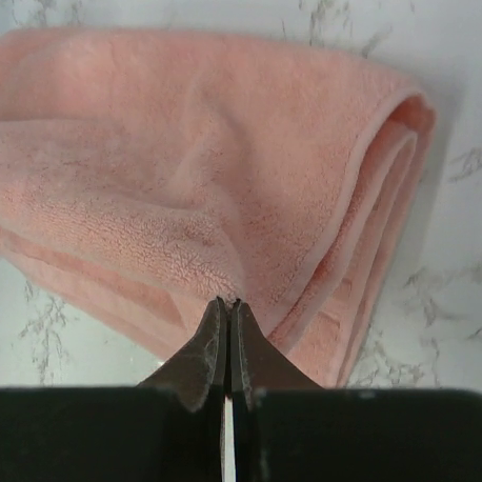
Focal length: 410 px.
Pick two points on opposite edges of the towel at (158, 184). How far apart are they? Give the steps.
Actual span: about 21.3 cm
Edge pixels: (132, 338), (184, 32)
Apparent span = sqrt((184 - 132)^2 + (338 - 32)^2) = 310 px
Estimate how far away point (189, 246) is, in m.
0.169
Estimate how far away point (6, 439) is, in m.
0.032
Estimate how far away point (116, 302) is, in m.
0.304
